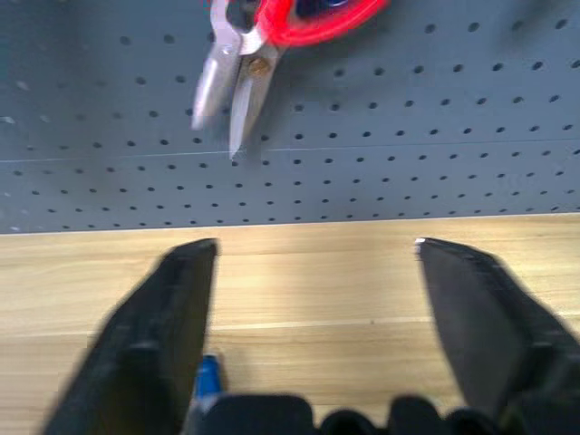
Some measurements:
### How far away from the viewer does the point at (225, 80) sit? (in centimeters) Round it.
Approximately 20 centimeters.

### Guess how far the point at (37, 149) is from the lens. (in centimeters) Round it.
The depth is 26 centimeters.

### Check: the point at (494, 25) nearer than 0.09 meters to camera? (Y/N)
N

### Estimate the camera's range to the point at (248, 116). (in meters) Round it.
The camera is 0.22 meters from the point at (248, 116).

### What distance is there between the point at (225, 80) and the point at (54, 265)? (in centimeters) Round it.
It's about 25 centimeters.

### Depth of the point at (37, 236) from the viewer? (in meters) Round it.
0.34 meters, roughly.

